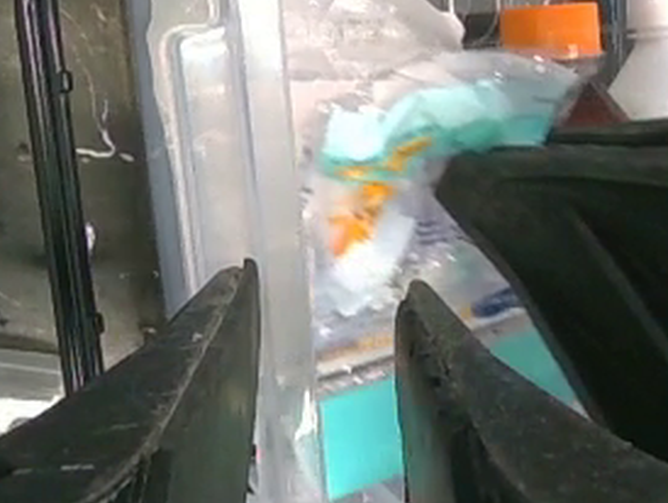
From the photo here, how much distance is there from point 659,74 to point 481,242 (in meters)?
0.12

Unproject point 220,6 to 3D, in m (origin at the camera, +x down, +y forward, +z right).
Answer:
(-0.037, 0.141, -0.017)

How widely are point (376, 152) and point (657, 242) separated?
0.184 ft

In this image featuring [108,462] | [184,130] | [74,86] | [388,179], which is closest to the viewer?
[108,462]

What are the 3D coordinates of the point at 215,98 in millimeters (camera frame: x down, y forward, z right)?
(-23, 144, -18)

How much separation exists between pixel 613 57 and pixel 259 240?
0.683ft

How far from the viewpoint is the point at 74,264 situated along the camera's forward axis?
9.39 inches

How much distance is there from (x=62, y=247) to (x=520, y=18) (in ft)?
0.46

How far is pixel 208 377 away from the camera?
0.10 meters

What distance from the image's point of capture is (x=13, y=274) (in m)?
0.25

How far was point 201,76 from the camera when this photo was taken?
143 millimetres

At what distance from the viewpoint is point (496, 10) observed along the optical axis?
0.30m

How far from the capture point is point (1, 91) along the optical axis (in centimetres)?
24.3

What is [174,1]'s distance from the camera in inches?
9.87

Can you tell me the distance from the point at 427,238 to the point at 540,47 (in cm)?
9.2

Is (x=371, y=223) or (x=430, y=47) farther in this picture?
(x=430, y=47)

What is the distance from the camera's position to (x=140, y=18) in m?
0.25

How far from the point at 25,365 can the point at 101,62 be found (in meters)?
0.08

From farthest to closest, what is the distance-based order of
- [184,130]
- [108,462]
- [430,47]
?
[430,47]
[184,130]
[108,462]

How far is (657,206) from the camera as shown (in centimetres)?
15.9

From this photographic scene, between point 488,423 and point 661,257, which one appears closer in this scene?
point 488,423

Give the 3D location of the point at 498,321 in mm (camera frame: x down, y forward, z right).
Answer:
(16, 225, 38)

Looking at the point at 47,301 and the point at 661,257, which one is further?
the point at 47,301
